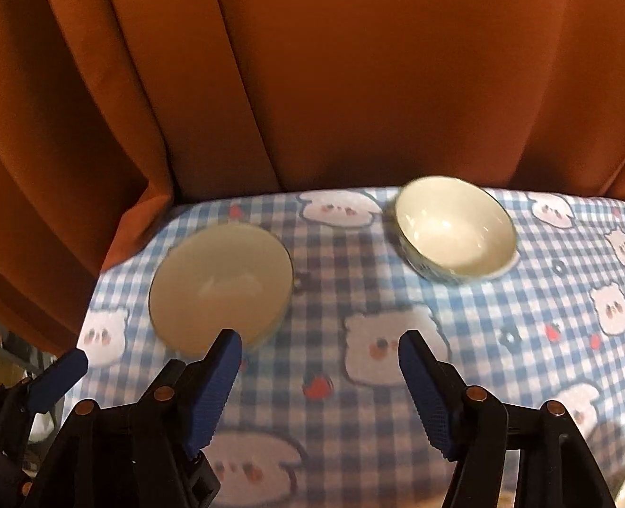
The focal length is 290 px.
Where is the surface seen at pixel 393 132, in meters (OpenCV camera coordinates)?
(0.093, -0.140, 0.305)

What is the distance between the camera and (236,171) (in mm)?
338

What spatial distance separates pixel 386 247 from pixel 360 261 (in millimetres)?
35

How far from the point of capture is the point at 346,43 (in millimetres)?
215

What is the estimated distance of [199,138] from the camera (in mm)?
280

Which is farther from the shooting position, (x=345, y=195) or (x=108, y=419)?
(x=345, y=195)

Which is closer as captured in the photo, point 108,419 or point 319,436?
point 108,419

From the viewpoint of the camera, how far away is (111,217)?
38.0 cm

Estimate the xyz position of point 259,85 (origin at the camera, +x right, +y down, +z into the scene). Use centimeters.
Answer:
(-5.3, -16.6, 25.0)

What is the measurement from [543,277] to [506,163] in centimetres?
16.5

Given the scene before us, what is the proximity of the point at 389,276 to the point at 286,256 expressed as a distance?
0.12 m

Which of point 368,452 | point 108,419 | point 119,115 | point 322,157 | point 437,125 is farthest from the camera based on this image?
point 322,157

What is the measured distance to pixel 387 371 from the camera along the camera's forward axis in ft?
0.77

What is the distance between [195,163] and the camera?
31.2cm

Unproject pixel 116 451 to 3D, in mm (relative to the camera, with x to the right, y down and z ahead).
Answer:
(-62, 61, 59)

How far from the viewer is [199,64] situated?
20.9cm

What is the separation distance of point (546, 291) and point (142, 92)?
489 mm

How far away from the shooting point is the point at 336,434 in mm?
207

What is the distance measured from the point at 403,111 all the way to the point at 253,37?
0.17 m

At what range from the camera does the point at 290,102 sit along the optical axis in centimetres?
27.1

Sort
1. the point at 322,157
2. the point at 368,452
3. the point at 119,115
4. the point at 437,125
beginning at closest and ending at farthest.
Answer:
the point at 368,452
the point at 119,115
the point at 437,125
the point at 322,157

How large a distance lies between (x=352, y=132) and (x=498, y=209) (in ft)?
0.59

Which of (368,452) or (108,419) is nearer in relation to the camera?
(108,419)
